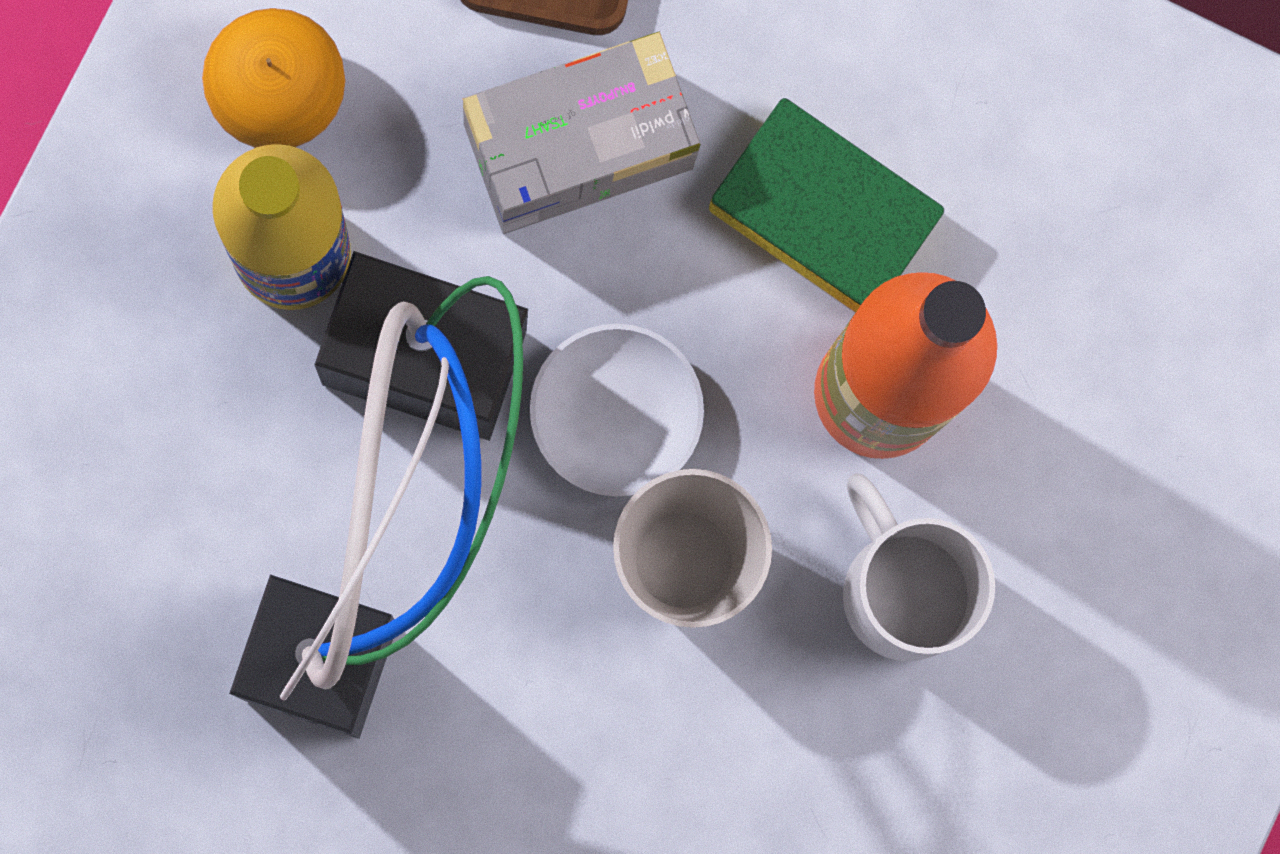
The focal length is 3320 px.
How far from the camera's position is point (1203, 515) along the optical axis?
73.92 inches

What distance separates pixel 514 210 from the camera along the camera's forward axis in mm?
1814

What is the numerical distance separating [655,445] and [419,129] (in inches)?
8.85

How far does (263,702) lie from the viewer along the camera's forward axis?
1.73 metres

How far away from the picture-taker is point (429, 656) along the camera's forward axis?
1.85 m

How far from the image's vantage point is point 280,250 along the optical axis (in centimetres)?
171.7

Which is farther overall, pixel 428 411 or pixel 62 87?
pixel 62 87

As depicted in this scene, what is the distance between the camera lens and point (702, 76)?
1.89m

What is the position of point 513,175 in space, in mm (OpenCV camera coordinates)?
(-69, -137, 1808)

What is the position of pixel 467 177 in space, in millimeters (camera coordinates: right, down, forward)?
(-98, -142, 1881)

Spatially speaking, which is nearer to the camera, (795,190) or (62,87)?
(795,190)

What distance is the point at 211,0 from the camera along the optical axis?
74.27 inches

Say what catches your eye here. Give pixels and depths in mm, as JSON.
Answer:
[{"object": "cup", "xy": [692, 548], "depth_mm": 1858}, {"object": "bottle", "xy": [282, 226], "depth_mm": 1701}]

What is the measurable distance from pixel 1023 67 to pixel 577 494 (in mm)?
356

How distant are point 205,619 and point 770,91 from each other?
438 millimetres

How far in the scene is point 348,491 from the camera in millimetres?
1857

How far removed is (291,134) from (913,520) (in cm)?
40.2
